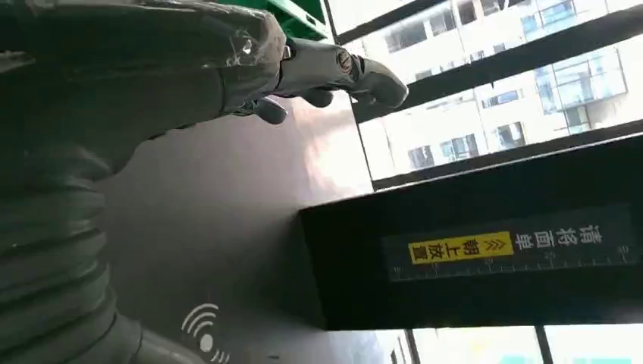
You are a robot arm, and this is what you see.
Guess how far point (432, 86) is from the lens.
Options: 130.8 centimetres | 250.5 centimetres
250.5 centimetres
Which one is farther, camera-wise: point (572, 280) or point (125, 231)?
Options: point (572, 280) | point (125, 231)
point (572, 280)
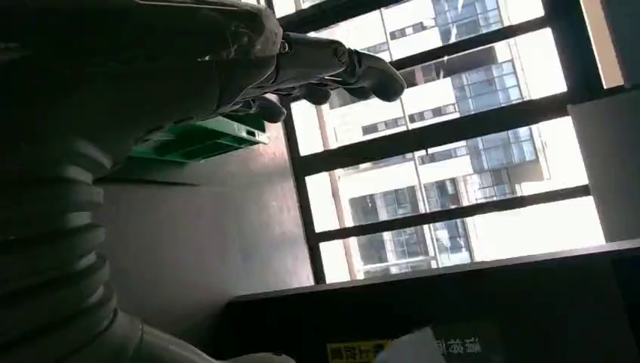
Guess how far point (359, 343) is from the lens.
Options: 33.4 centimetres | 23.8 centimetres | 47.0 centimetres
33.4 centimetres
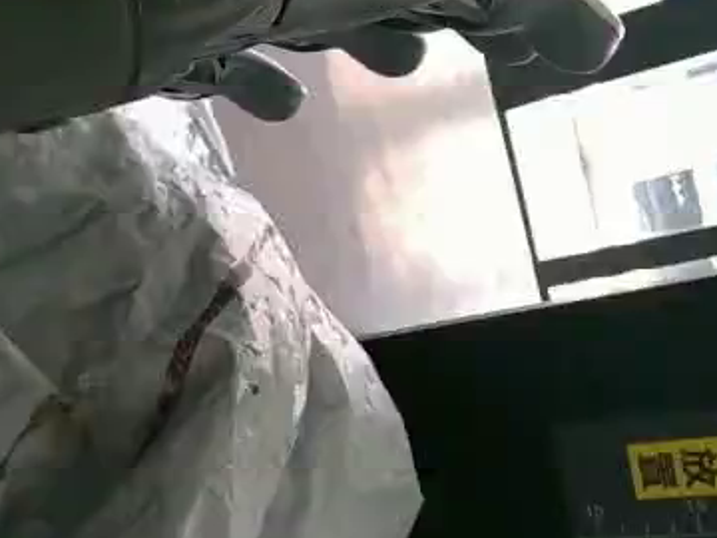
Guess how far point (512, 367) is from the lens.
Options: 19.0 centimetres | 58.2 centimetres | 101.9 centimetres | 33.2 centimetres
33.2 centimetres
